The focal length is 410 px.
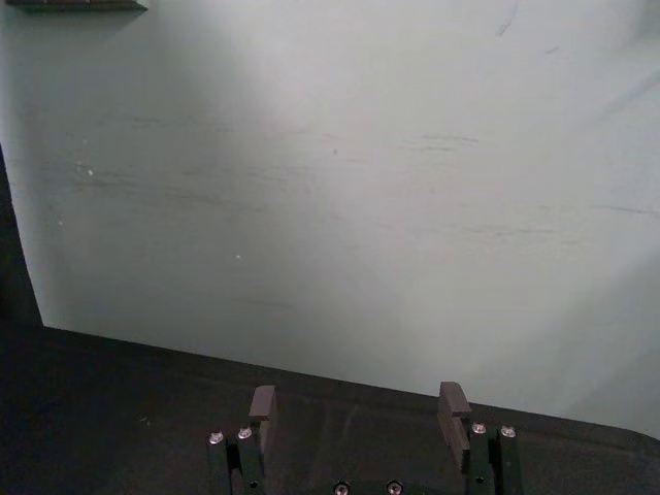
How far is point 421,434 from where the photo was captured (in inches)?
15.21

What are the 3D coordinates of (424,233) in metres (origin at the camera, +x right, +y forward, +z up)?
(0.161, 0.690, 0.025)

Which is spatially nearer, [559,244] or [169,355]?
[169,355]

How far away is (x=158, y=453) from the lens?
339 mm

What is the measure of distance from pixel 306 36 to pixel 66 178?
0.563m

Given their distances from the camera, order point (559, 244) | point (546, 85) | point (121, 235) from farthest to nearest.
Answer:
point (121, 235), point (559, 244), point (546, 85)

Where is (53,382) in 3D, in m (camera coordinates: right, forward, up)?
(-0.288, 0.419, -0.140)

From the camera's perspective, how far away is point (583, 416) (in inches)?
28.32

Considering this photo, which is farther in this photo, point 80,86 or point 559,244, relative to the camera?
point 80,86

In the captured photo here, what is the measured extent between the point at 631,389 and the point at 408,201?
49.7 centimetres

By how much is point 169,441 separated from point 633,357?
0.719 m

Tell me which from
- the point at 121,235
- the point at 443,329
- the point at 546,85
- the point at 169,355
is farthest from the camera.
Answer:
the point at 121,235

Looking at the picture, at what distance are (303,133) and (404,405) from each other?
1.533 ft

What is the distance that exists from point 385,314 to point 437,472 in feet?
1.306

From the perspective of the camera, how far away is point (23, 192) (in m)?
0.850

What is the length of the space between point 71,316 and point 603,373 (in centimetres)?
107.4

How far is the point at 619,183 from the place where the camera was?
0.606 metres

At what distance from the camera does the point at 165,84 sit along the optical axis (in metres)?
0.725

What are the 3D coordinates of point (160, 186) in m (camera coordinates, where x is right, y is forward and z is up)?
(-0.323, 0.774, 0.118)

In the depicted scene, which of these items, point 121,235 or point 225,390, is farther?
point 121,235

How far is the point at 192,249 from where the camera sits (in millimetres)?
791

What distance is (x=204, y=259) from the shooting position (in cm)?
79.1

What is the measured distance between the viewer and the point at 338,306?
29.86 inches
